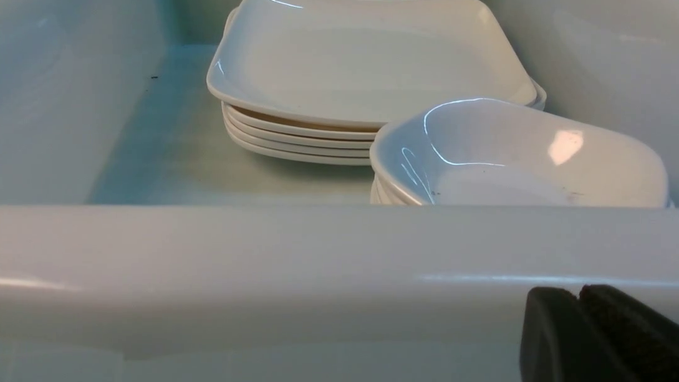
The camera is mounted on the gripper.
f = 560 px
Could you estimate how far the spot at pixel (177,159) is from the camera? 41.2 cm.
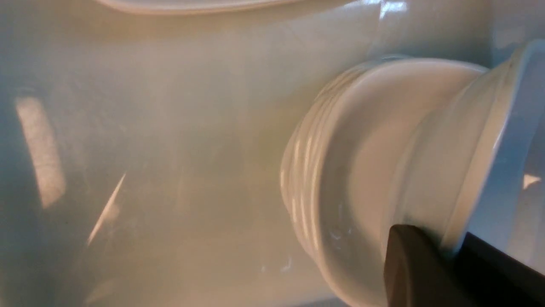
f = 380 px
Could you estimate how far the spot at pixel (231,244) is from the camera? 24.4 cm.
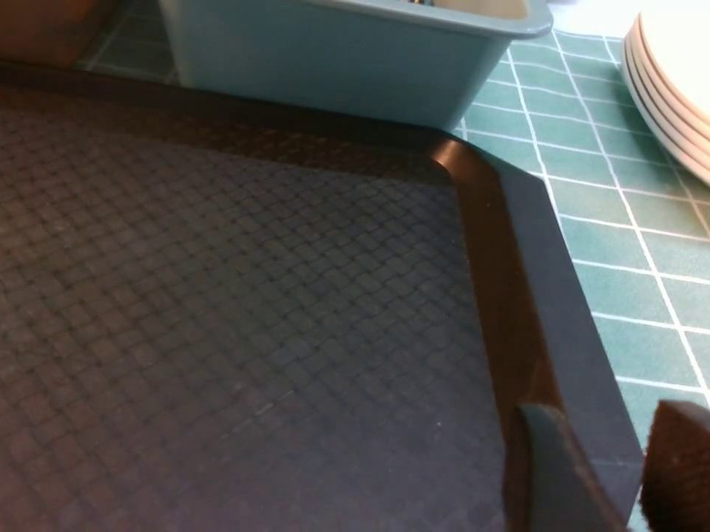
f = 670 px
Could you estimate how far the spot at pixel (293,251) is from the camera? 31.1 cm.
